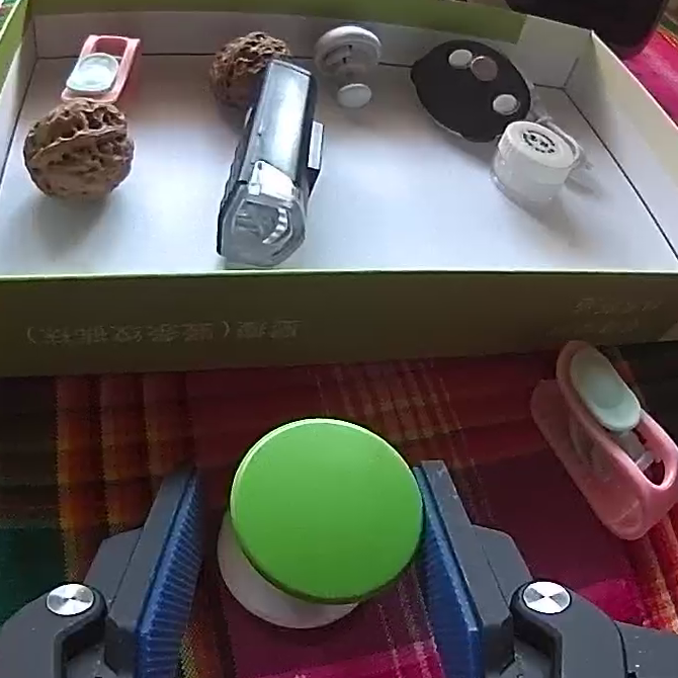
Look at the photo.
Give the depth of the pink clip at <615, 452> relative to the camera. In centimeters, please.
12.9 cm.
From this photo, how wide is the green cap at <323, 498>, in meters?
0.030 m.
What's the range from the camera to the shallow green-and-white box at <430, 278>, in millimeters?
129 mm.
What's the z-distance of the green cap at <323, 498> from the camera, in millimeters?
95 mm.
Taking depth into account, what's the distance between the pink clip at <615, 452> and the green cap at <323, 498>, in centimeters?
7.7 cm.
